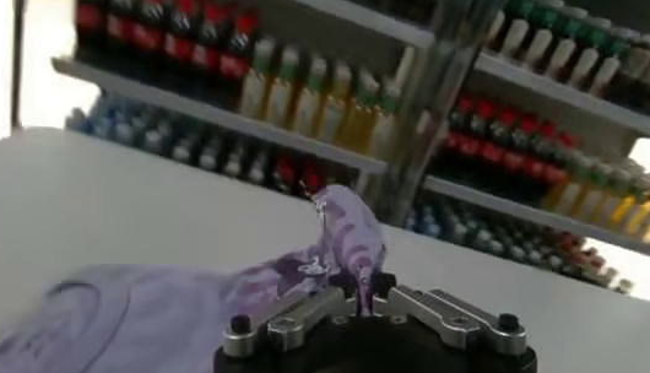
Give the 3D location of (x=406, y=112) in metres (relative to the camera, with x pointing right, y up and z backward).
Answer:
(0.221, 0.200, -1.084)

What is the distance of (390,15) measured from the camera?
103.7 centimetres

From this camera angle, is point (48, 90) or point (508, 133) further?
point (48, 90)

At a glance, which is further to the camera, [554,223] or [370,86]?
[554,223]

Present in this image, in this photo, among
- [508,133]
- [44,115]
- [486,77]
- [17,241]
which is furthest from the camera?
[44,115]

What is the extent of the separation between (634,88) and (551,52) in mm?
283

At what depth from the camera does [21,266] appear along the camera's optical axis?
0.33 m

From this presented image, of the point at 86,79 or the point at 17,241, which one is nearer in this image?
the point at 17,241

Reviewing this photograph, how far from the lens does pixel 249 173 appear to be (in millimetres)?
1152

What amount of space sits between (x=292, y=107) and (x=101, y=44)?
1.624 ft

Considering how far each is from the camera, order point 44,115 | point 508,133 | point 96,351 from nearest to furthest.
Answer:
point 96,351 < point 508,133 < point 44,115

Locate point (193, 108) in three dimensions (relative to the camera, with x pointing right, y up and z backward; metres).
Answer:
(-0.340, 0.201, -1.051)

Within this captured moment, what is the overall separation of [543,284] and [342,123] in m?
0.66

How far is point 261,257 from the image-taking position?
446 mm

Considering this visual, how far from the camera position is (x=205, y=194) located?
0.52 meters

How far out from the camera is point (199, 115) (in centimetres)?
106.5

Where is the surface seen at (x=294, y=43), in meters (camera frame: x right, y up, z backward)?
(-0.095, 0.455, -1.286)

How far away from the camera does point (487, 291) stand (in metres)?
0.54

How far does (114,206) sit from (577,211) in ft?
4.20

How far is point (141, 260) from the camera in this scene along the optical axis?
0.38 meters

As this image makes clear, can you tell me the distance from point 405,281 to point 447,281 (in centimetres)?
6.9

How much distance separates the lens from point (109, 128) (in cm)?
112.4

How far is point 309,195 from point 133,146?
50.3 cm
